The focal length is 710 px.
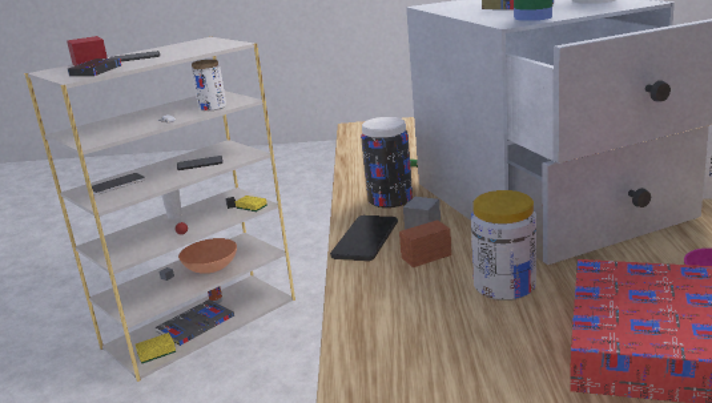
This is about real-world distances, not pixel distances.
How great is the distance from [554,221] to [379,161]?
342 mm

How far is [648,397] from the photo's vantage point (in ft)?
2.310

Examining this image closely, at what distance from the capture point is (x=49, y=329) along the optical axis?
265.1 cm

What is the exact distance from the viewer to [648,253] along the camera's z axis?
3.207 ft

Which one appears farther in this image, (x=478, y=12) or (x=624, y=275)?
(x=478, y=12)

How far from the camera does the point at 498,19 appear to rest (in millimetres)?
998

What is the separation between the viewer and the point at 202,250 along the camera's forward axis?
8.468 ft

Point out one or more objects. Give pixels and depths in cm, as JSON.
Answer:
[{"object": "phone", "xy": [363, 238], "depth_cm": 109.8}]

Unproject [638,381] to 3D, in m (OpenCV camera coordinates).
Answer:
(0.285, 0.181, 0.701)

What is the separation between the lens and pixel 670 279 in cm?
81.0

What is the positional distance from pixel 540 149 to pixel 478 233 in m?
0.144

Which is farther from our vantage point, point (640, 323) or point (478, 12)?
point (478, 12)

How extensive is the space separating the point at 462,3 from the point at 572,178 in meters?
0.405

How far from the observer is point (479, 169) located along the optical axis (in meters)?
1.068

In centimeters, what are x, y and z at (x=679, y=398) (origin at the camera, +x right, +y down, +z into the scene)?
(32.4, 19.8, 69.4)

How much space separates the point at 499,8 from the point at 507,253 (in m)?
0.417

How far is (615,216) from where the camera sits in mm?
980
